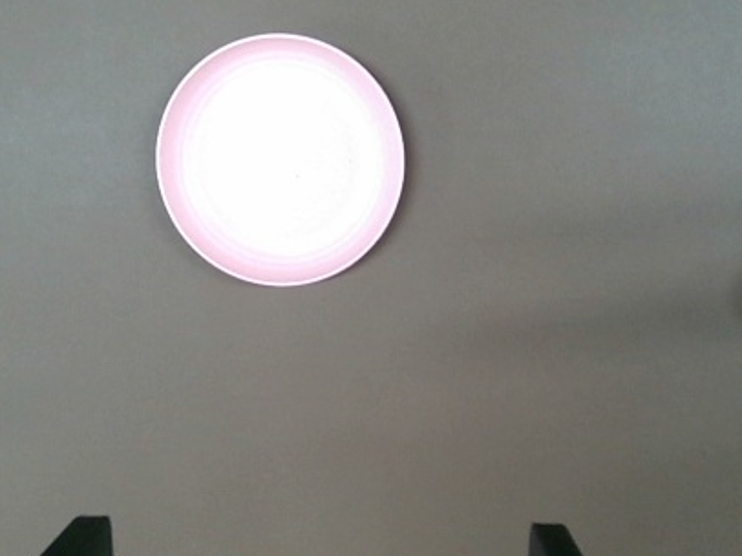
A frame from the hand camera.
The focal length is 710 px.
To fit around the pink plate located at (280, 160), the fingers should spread twenty centimetres.
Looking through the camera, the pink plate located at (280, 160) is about fifty-eight centimetres away.
